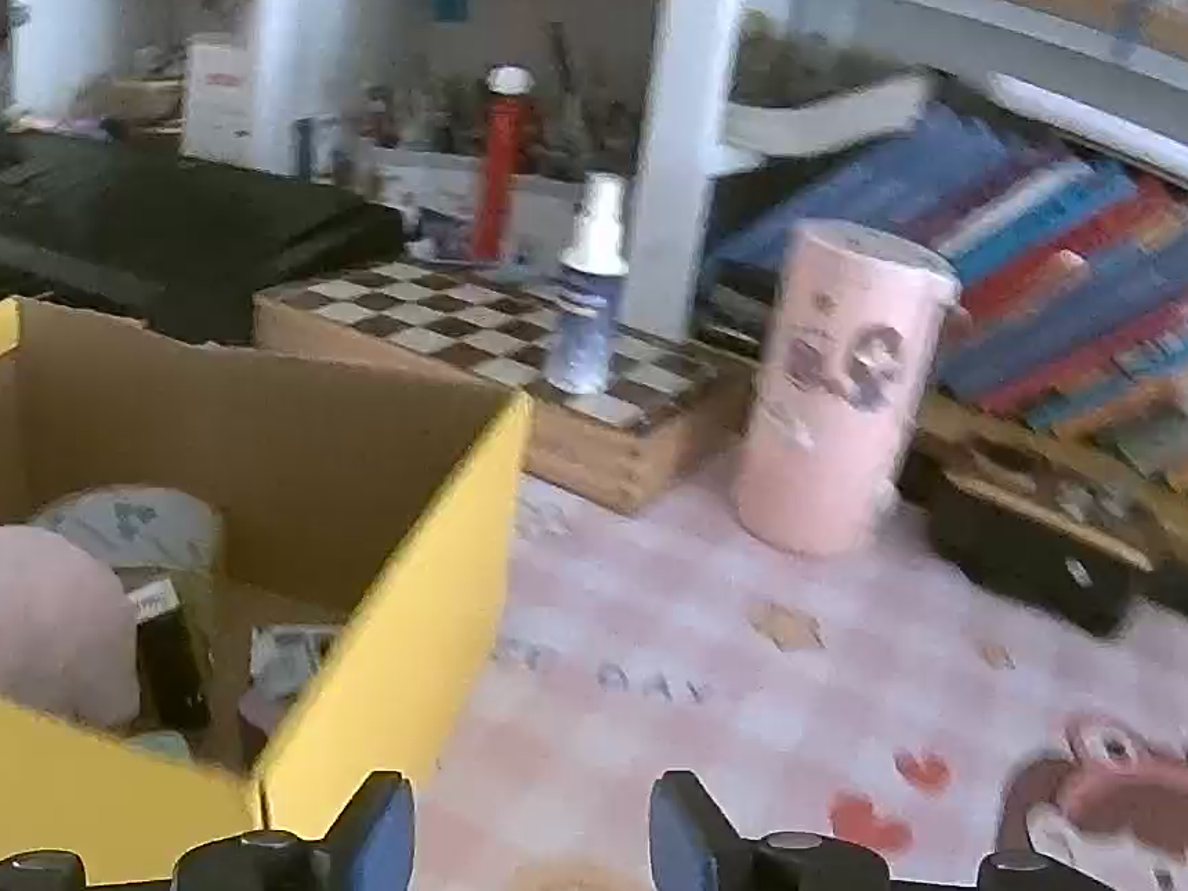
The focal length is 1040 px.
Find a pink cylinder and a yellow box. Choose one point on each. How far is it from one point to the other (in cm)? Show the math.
Pink cylinder: at (865, 301), depth ≈ 45.8 cm
Yellow box: at (366, 495), depth ≈ 39.9 cm
Gap across the image ≈ 24.1 cm
Depth gap = 45.8 - 39.9 = 5.9 cm
Straight-line distance = √(gap across the image² + depth gap²) = √(24.1² + 5.9²) = 24.8 cm
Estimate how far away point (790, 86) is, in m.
0.773
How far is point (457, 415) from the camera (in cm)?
37.3
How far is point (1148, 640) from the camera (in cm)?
50.1
